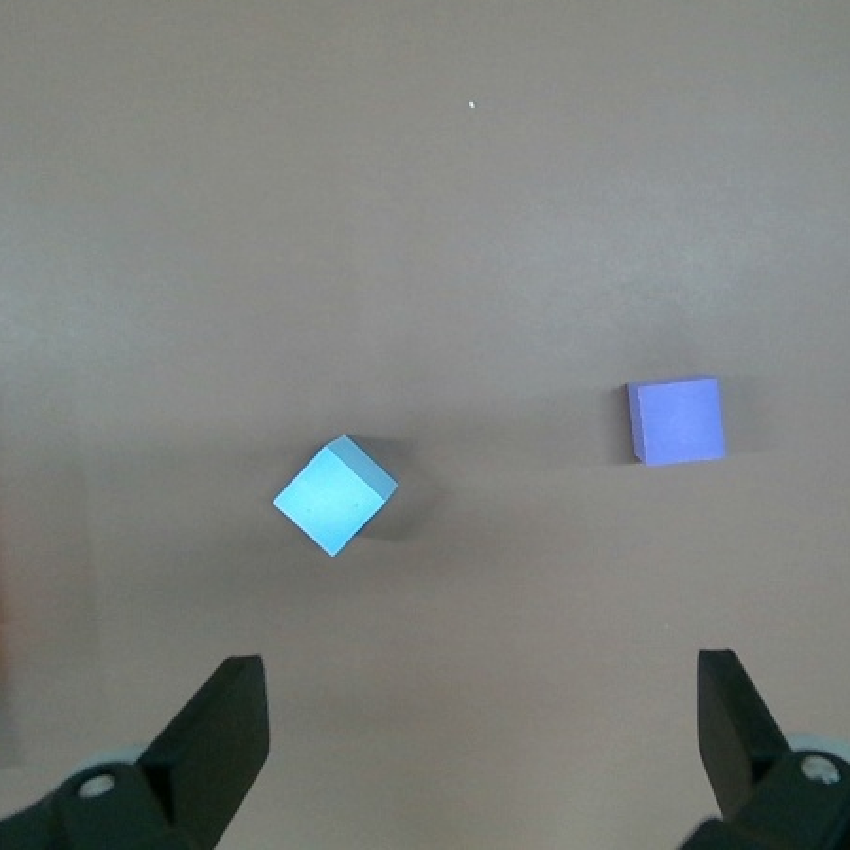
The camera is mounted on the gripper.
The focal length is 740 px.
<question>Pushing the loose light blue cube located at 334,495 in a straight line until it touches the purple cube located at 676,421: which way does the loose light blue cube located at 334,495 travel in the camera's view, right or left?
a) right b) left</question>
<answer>a</answer>
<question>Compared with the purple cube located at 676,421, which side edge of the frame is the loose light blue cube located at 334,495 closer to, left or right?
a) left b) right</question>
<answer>a</answer>
